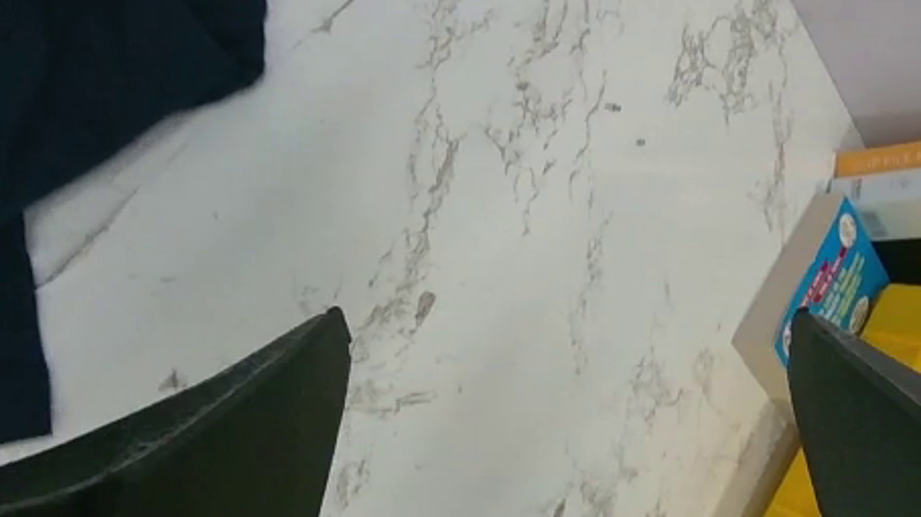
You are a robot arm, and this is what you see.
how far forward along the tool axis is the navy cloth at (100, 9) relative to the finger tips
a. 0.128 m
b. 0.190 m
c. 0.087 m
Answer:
a.
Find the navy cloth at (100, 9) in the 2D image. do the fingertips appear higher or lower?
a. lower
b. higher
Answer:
a.
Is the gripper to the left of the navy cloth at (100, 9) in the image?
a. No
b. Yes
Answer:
a.
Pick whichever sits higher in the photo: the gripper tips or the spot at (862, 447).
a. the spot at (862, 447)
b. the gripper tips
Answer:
b.
